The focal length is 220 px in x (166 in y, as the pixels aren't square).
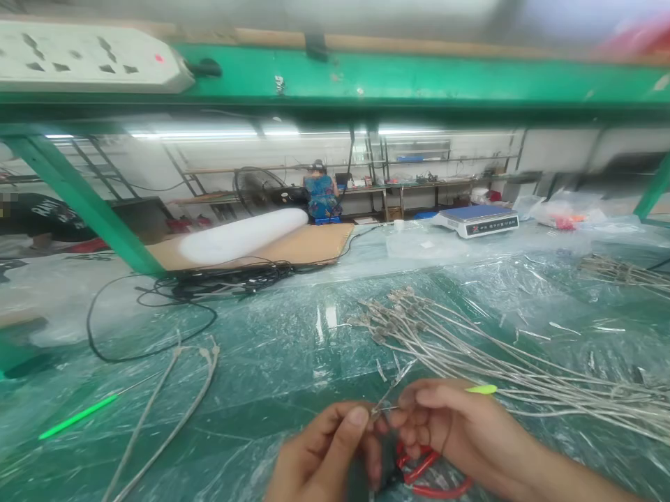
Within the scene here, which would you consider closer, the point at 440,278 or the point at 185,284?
the point at 440,278

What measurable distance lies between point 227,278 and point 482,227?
90.6 centimetres

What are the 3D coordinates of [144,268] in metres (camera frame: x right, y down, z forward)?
(-0.515, 0.065, 0.786)

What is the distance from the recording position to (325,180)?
8.206 feet

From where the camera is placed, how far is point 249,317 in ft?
1.791

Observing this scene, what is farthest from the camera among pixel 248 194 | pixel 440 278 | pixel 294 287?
pixel 248 194

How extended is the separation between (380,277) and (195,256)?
1.903 ft

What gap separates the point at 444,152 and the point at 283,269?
3.689m

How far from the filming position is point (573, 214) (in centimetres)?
73.4

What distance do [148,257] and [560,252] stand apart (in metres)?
1.272

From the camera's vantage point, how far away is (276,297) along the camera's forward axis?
0.608 m

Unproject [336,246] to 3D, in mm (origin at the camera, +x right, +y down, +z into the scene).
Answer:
(11, -22, 866)

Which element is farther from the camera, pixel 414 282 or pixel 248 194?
pixel 248 194

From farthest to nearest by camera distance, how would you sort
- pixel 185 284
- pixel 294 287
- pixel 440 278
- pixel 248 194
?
1. pixel 248 194
2. pixel 185 284
3. pixel 294 287
4. pixel 440 278

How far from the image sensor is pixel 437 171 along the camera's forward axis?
10.032ft

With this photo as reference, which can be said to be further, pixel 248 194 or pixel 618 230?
pixel 248 194

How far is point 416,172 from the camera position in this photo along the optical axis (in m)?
3.080

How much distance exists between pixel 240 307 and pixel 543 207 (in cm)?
125.2

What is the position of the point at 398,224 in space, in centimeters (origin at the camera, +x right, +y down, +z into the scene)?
(29.5, -16.5, 98.0)

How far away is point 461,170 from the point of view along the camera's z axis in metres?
3.037

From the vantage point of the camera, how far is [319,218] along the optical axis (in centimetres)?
255.4

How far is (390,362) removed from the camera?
338 mm

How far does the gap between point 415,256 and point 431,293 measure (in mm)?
238
